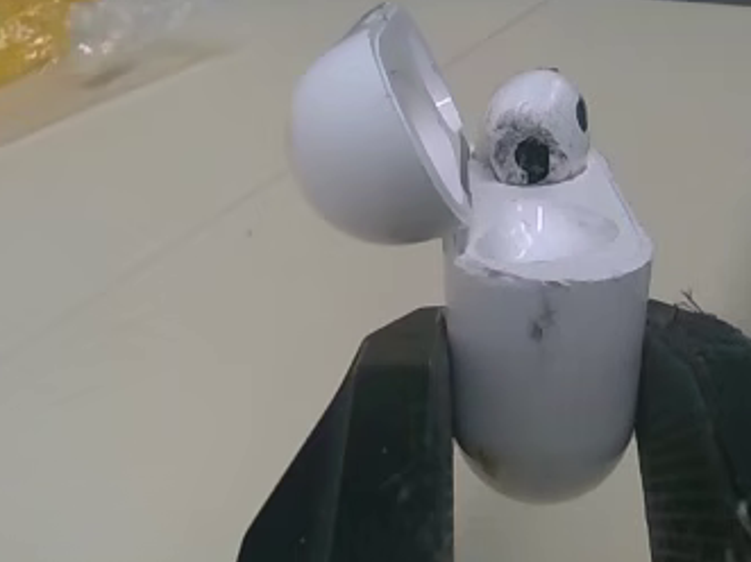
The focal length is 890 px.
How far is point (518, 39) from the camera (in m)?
0.530
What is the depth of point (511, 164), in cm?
8.7
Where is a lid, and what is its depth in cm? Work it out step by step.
Position in the image: (375, 141)
Edges: (333, 48), (422, 239)
Span in the image = sqrt((422 - 333)**2 + (239 - 48)**2) = 211 px
True span ~ 2.0 cm
Depth = focal length * true span / span in the image = 890 * 2.0 / 211 = 8.4 cm
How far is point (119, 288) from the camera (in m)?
0.307
